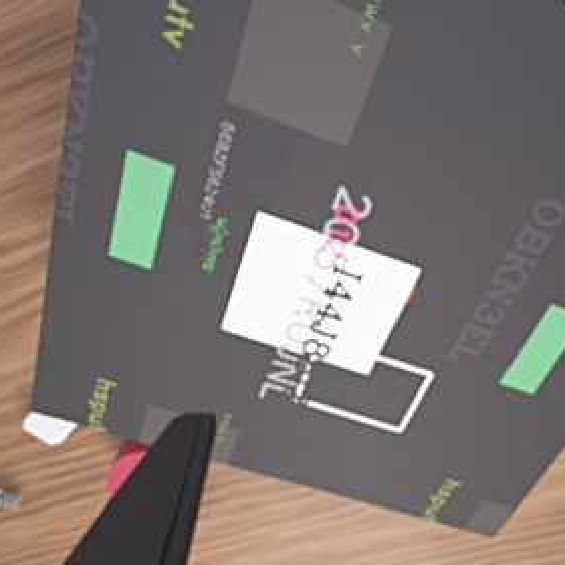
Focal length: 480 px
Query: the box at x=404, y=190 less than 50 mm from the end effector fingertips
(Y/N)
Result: N
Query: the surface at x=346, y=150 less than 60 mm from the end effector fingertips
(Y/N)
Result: N
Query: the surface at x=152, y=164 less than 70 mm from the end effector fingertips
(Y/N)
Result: N
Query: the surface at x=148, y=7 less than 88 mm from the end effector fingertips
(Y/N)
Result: N
